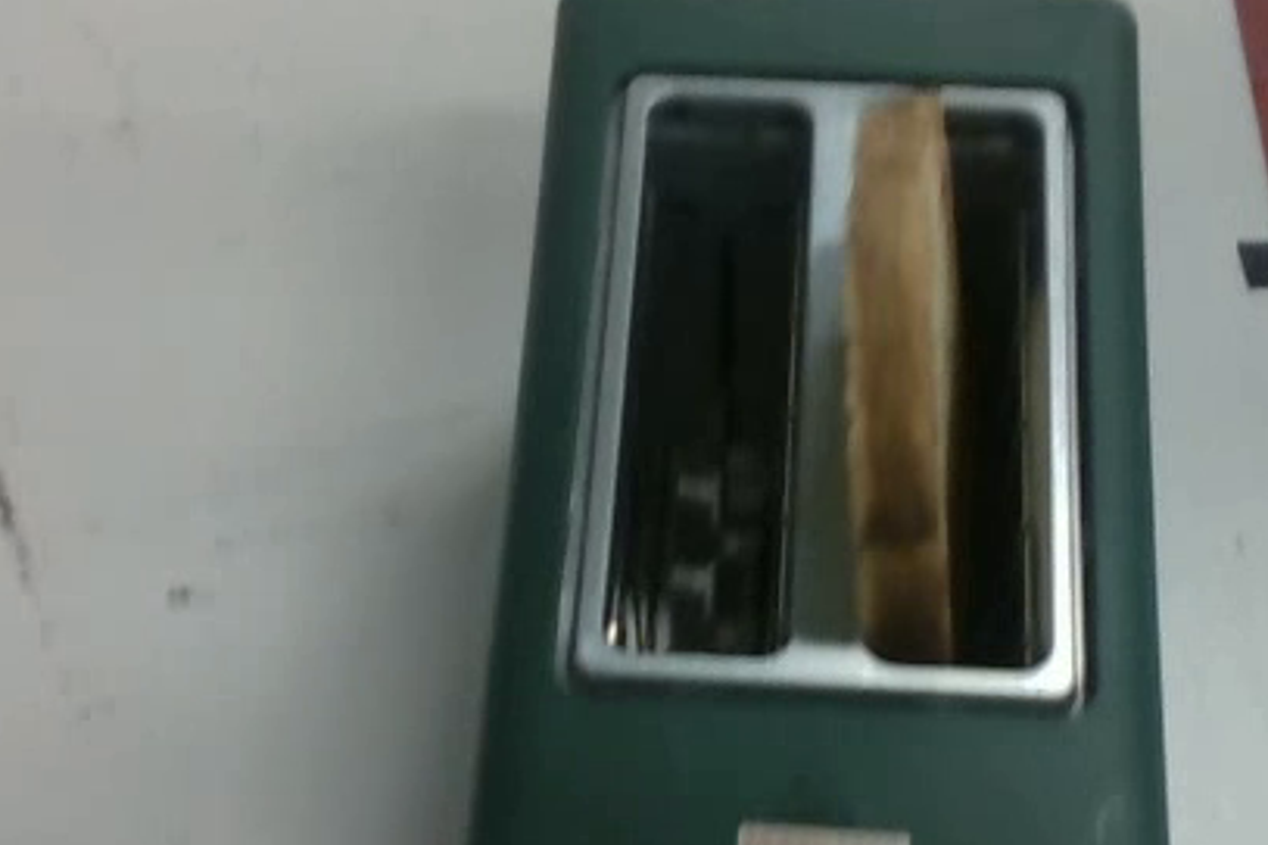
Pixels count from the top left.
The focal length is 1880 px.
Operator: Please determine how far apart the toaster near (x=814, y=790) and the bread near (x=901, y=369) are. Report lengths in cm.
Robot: Roughly 7.6 cm in a straight line.
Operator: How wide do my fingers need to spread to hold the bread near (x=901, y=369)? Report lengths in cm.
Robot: I'd say 1.8 cm.
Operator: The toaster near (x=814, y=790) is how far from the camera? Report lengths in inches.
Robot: 13.2 in or so.
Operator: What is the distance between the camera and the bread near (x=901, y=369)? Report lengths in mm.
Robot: The depth is 314 mm.
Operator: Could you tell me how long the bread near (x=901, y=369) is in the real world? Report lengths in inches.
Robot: Best guess, 4.1 in.
